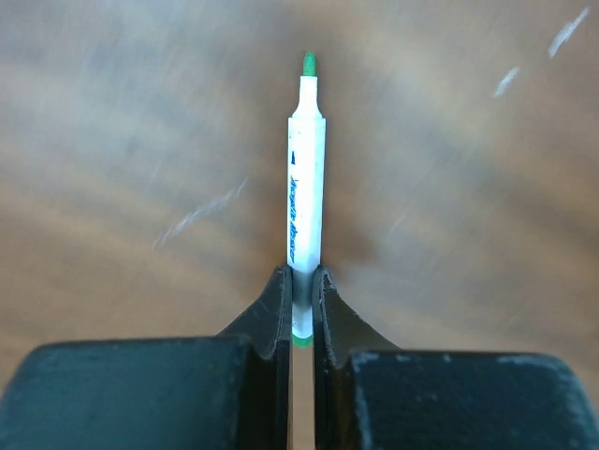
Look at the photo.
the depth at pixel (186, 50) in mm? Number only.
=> 120
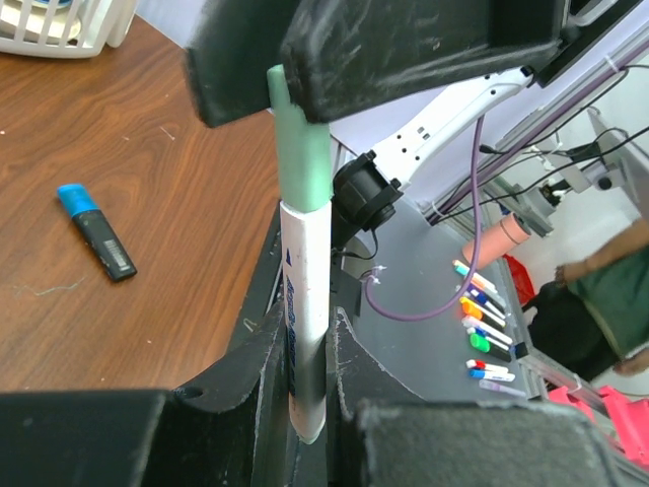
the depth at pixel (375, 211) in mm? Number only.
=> 500
